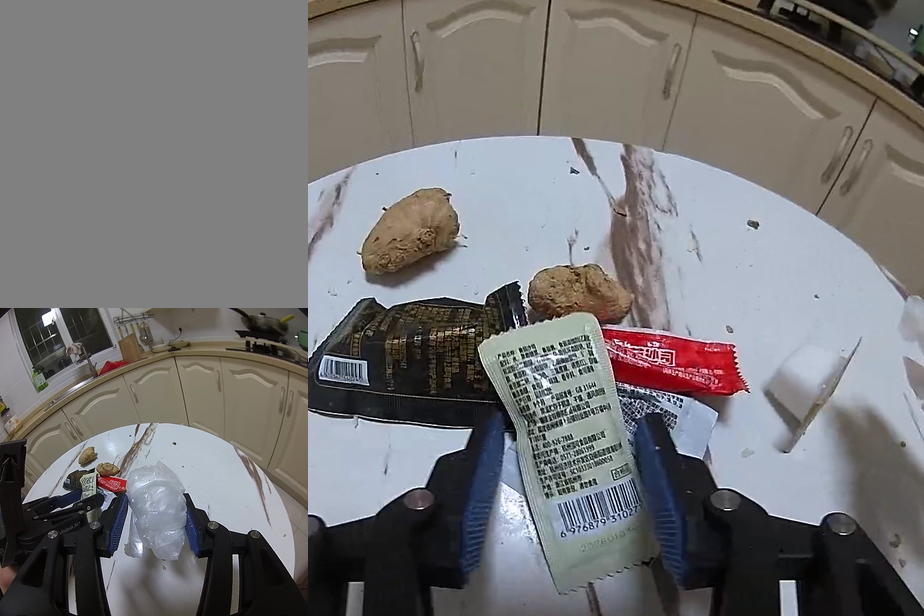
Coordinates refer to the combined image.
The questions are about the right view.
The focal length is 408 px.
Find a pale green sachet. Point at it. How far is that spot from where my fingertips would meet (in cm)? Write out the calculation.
Where the fingertips would meet: pixel (569, 430), depth ≈ 13.1 cm
Pale green sachet: pixel (561, 407), depth ≈ 11.8 cm
Ahead = object depth - fingertip depth = 11.8 - 13.1 = -1.3 cm
Right of the fingertips ≈ -0.2 cm
Down from the fingertips ≈ -1.0 cm
Straight-line distance = sqrt(ahead^2 + right^2 + down^2) = sqrt((-1.3)^2 + (-0.2)^2 + (-1.0)^2) = 1.7 cm
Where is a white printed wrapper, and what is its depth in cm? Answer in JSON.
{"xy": [680, 417], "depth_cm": 13.1}
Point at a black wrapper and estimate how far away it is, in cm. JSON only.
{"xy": [400, 362], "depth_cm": 13.4}
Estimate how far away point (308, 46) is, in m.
0.467
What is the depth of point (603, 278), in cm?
16.2
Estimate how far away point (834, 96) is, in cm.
57.6
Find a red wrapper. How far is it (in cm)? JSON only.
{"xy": [671, 362], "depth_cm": 13.6}
